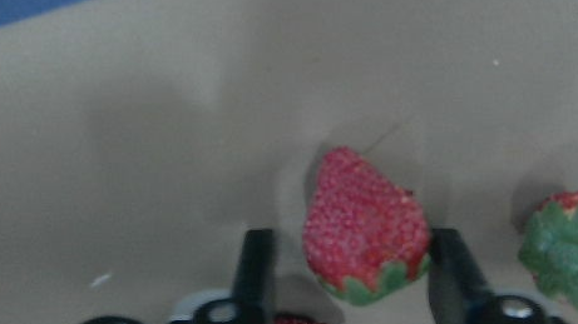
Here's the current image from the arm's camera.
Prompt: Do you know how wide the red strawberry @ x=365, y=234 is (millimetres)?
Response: 30 millimetres

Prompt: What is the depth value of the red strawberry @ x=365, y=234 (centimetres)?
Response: 13.0 centimetres

